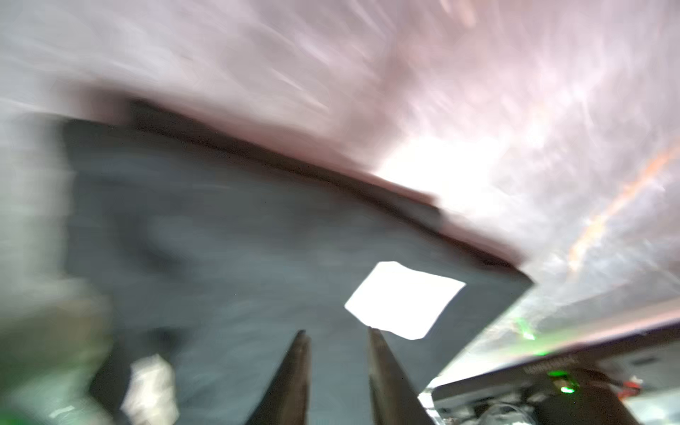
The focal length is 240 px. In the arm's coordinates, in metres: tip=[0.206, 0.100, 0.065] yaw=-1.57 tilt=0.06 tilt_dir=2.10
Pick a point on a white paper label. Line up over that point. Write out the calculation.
White paper label: at (404, 299)
Spot straight below the gripper: (342, 261)
Gap right in the picture ≈ 0.041 m
Gap up in the picture ≈ -0.032 m
Picture right, in the arm's axes = (cos(yaw), sin(yaw)) = (cos(-1.57), sin(-1.57)) = (0.001, -1.000)
Picture up, in the arm's axes = (-sin(yaw), cos(yaw)) = (1.000, 0.001)
Move = gap right * picture right + gap up * picture up = 0.041 * (0.001, -1.000) + (-0.032) * (1.000, 0.001) = (-0.032, -0.041) m
New position = tip + move = (0.206, 0.100) + (-0.032, -0.041) = (0.174, 0.059) m
Distance to move = sqrt((-0.032)^2 + (-0.041)^2) = 0.052 m
Lined up to begin with (within 0.02 m)? 0.052 >= 0.02, so no
